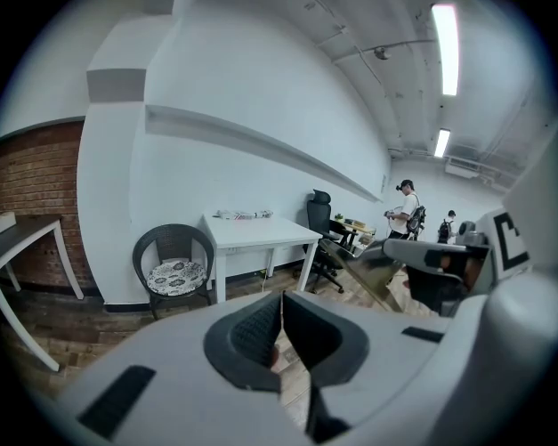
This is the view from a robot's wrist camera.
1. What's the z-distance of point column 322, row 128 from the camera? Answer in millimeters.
I'd estimate 1344 mm.
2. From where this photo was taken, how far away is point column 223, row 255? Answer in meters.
Approximately 0.639 m.
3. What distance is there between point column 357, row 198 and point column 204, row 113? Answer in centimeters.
Close to 298.9 cm.
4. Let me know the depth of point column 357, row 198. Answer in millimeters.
That's 2677 mm.
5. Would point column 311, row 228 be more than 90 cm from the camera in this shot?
Yes
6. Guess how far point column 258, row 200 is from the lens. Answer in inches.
Close to 51.9 in.
